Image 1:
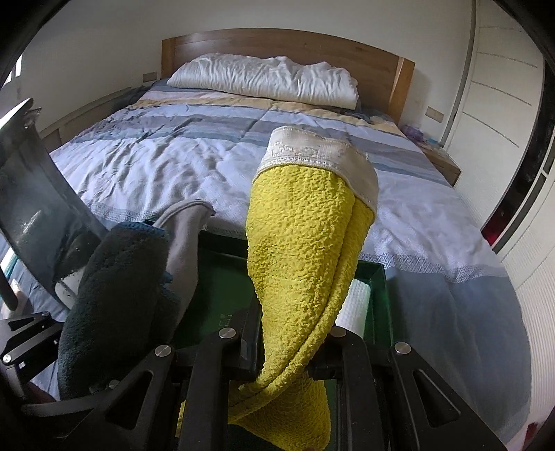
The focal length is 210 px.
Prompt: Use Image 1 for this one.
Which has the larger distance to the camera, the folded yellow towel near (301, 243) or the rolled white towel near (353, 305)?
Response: The rolled white towel

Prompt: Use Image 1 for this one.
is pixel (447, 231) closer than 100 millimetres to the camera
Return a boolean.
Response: False

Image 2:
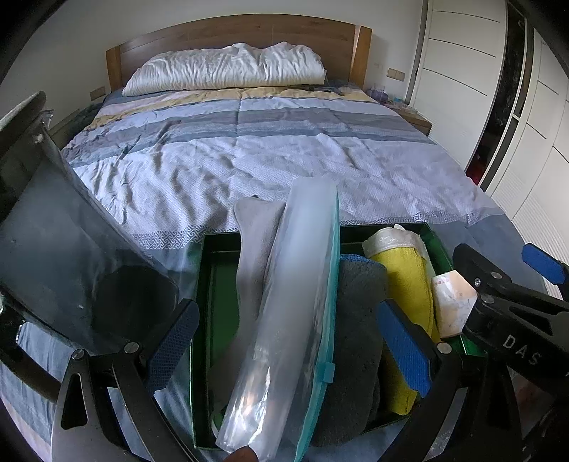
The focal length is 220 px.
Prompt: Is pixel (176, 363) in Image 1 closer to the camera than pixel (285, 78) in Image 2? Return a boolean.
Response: True

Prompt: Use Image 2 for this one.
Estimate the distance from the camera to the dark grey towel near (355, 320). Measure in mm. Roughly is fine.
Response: Roughly 152 millimetres

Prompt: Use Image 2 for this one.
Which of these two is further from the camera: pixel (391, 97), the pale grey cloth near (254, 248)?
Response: Pixel (391, 97)

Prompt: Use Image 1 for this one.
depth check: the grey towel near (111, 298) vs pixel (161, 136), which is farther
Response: Pixel (161, 136)

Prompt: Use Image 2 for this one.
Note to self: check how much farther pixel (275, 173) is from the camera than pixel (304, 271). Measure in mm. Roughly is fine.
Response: Roughly 196 millimetres

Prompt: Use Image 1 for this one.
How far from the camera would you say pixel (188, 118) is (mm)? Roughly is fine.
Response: Roughly 648 millimetres

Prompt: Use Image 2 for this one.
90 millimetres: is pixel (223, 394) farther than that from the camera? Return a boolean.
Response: True

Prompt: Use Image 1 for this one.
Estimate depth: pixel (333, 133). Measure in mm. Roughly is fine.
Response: Roughly 652 millimetres

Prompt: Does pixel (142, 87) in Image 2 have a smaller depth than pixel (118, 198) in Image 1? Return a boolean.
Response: False

